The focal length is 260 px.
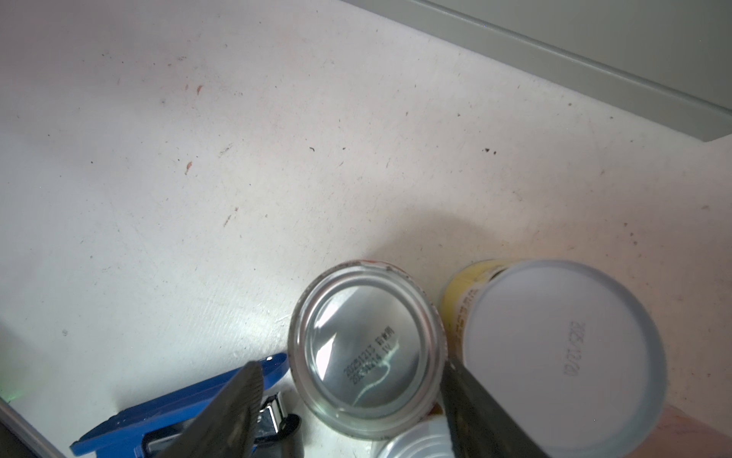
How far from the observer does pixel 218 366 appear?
0.624ft

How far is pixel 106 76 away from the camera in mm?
234

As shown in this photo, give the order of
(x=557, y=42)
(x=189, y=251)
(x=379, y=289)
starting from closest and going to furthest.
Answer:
(x=379, y=289) → (x=557, y=42) → (x=189, y=251)

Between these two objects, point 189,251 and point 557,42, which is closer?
point 557,42

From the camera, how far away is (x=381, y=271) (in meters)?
0.107

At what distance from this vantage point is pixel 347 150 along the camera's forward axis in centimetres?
19.1

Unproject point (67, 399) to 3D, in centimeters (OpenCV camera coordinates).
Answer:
(-23.0, 13.0, 20.7)

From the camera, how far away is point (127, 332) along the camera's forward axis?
204mm

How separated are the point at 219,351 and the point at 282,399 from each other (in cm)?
5.7

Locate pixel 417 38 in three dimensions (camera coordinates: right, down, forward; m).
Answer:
(0.050, -0.132, 0.191)

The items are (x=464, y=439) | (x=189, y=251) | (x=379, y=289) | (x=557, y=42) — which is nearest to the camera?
(x=464, y=439)

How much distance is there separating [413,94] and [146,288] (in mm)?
250

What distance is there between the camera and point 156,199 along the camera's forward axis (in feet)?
0.696

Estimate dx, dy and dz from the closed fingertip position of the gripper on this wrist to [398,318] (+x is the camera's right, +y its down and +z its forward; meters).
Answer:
(0.020, -0.016, 0.009)

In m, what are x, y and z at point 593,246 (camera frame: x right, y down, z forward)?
(0.152, 0.011, 0.160)

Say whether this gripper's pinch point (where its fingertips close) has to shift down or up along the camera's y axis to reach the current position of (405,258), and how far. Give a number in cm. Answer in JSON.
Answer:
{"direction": "up", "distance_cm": 3.1}

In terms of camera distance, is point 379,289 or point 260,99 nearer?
point 379,289

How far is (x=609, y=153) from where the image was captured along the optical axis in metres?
0.164

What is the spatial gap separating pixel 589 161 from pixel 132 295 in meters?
0.345

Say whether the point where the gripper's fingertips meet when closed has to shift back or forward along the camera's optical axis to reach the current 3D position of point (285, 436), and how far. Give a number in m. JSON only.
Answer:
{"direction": "forward", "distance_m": 0.060}

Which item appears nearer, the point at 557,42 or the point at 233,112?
the point at 557,42

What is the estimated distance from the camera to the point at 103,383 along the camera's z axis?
0.667 ft

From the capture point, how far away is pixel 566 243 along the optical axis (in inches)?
6.39

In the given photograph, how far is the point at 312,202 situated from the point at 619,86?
0.204m

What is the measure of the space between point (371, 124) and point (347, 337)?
142 millimetres

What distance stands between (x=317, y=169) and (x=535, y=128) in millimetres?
152

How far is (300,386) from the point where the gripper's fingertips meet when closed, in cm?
2.7
